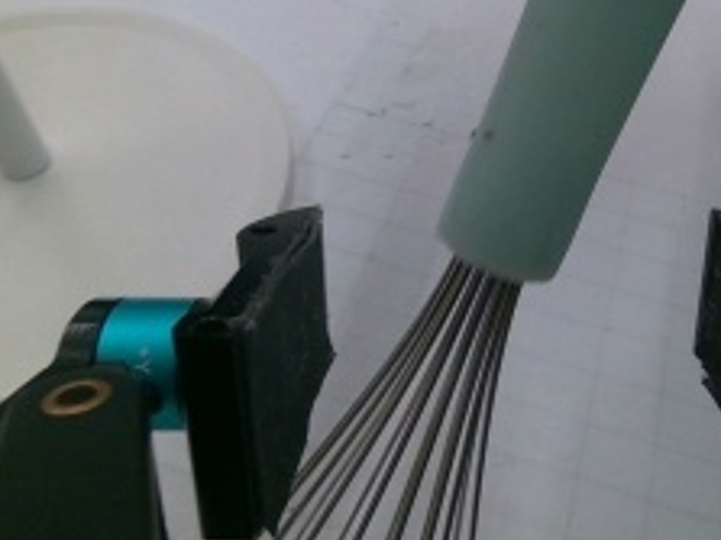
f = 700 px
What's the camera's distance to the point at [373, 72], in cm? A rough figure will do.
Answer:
34
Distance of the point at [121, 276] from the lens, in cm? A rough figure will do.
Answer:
26
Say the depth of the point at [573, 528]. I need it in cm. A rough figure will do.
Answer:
22
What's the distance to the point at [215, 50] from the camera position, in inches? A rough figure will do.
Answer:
13
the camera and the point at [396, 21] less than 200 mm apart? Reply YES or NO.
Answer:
NO
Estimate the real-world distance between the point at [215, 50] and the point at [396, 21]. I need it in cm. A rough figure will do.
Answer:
10
